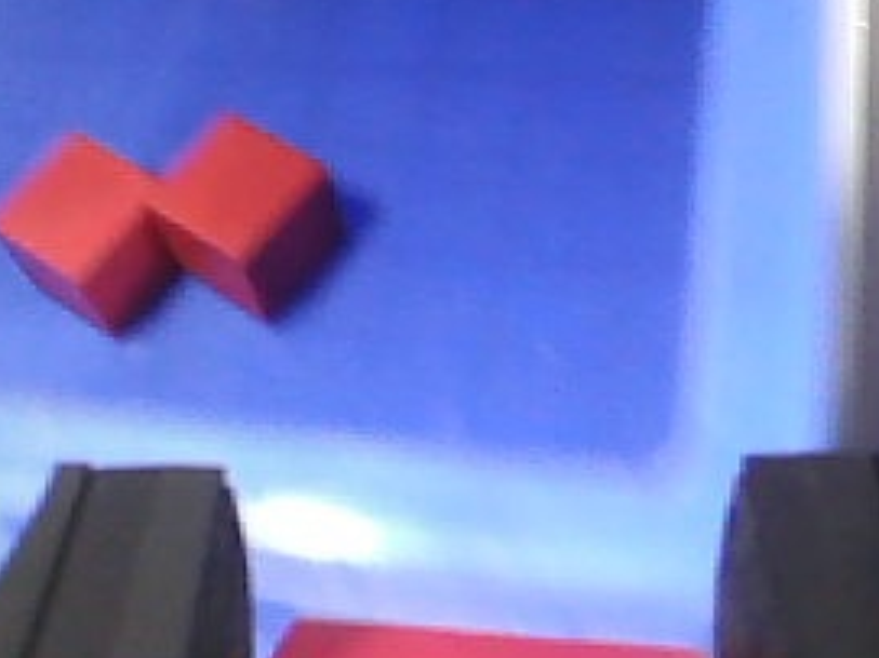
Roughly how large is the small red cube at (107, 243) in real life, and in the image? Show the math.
Real size ≈ 4.7 cm
Edges: (34, 170), (157, 293)
Size in pixels = sqrt((157 - 34)^2 + (293 - 170)^2) = 174 px
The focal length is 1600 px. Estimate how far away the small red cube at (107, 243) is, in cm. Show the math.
Distance = focal length * real size / size in pixels = 1600 * 4.7 / 174 = 43.2 cm
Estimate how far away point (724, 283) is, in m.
0.23
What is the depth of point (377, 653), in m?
0.11
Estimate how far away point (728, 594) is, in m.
0.11
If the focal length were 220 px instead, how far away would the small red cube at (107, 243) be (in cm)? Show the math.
Distance = focal length * real size / size in pixels = 220 * 4.7 / 174 = 5.9 cm
